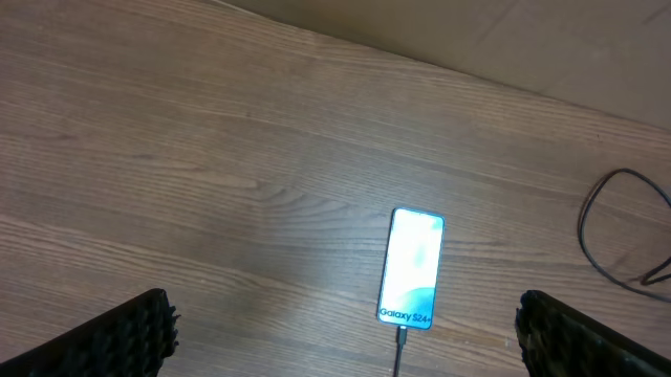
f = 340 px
If the end effector travels 40 centimeters straight along where it's pointed, does it stop short of the phone at pixel <412, 267>? Reply YES or NO. Answer: NO.
Relative to my gripper, is the phone at pixel <412, 267> on the left or the right? Answer: right
